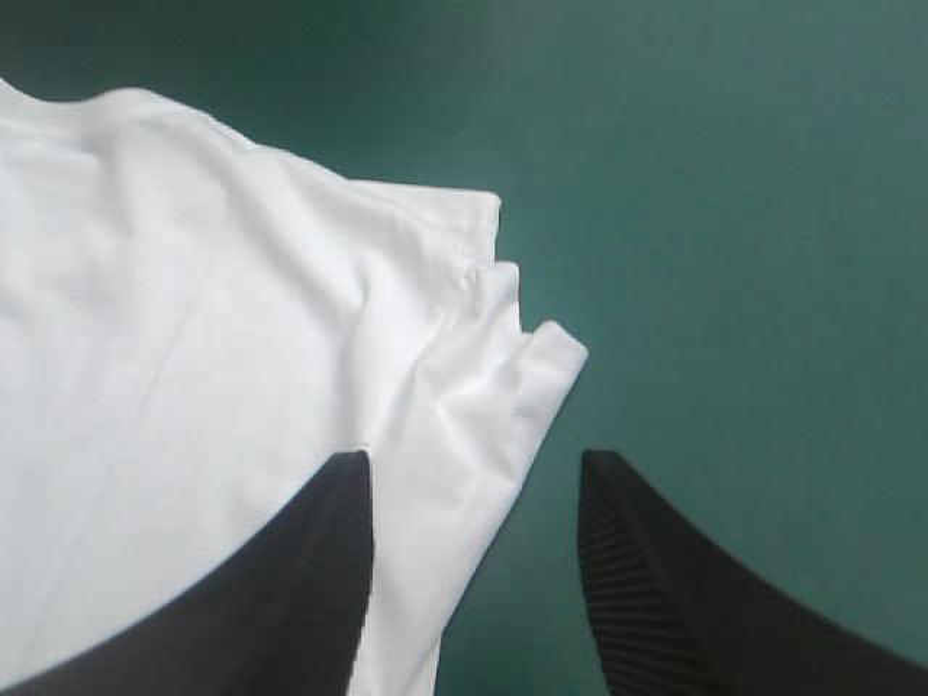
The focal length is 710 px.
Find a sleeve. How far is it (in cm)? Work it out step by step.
Location: (544, 363)
Opposite edges: (370, 451), (506, 513)
Size in the image = sqrt((506 - 370)^2 + (513 - 451)^2) = 149 px
True size: about 6.5 cm
Distance = focal length * true size / size in the image = 710 * 6.5 / 149 = 31.0 cm
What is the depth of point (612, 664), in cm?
10.1
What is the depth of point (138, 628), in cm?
7.1
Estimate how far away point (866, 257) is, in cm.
36.6
